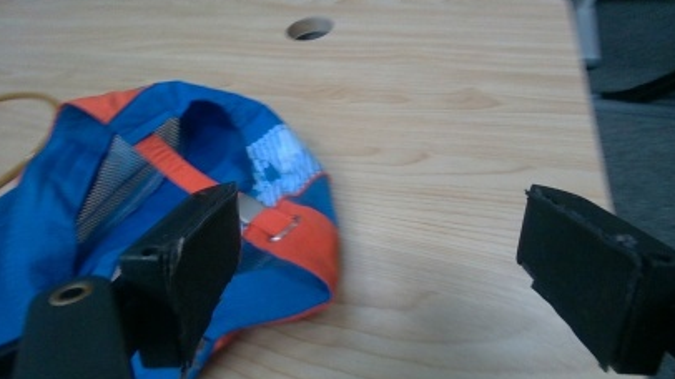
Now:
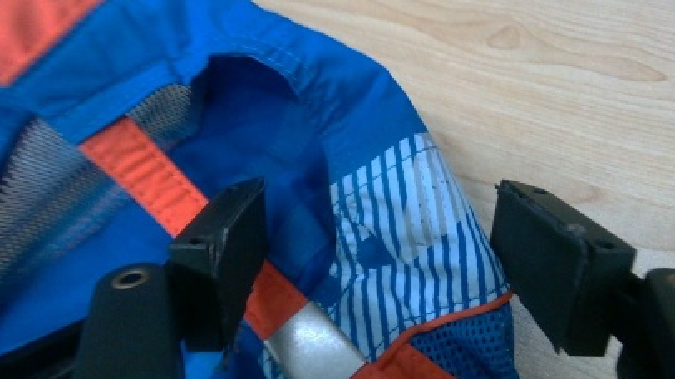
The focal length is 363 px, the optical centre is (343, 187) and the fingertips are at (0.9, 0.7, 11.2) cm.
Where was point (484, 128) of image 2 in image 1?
[328, 133]
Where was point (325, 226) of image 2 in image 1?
[246, 171]
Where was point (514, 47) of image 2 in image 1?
[342, 97]
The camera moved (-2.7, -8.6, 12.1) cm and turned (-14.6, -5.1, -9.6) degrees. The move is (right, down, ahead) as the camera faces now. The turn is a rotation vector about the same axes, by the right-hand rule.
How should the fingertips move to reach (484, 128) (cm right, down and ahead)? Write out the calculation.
Match in image 1: (328, 133)
Lens distortion: small
With the camera's turn undone = (328, 133) rotated by (14.6, 5.1, 9.6) degrees = (379, 34)
Disparity in x = 379 - 484 = -105 px
Pixels from centre = 379 - 343 = 36 px
Depth = (focal length * move right - pixels from centre * move ahead) / disparity = (363 * (-2.7) - 36 * 12.1) / (-105) = (-980.1 - 435.6) / (-105) = -1415.7 / (-105) = 13.5 cm
Right of the camera = (x - centre x) * depth / focal length = (484 - 343) * 13.5 / 363 = 5.2 cm
Down from the camera = (y - centre y) * depth / focal length = (128 - 187) * 13.5 / 363 = -2.2 cm
Offset = (right, down, depth) - fingertips = (5.2, -2.2, 13.5) - (0.9, 0.7, 11.2) = (4.3, -2.9, 2.3) cm
Would closing now pinch that exact spot? no
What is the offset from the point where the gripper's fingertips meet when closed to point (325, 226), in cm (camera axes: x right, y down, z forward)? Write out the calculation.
Match in image 1: (246, 171)
Lens distortion: small
With the camera's turn undone = (246, 171) rotated by (14.6, 5.1, 9.6) degrees = (288, 63)
Disparity in y = 63 - 226 = -163 px
Pixels from centre = 63 - 187 = -124 px
Depth = (focal length * move down - pixels from centre * move ahead) / disparity = (363 * (-8.6) - (-124) * 12.1) / (-163) = (-3121.8 - (-1500.4)) / (-163) = -1621.4 / (-163) = 9.9 cm
Right of the camera = (x - centre x) * depth / focal length = (325 - 343) * 9.9 / 363 = -0.5 cm
Down from the camera = (y - centre y) * depth / focal length = (226 - 187) * 9.9 / 363 = 1.1 cm
Offset = (right, down, depth) - fingertips = (-0.5, 1.1, 9.9) - (0.9, 0.7, 11.2) = (-1.4, 0.4, -1.3) cm
Would closing now pinch that exact spot? yes
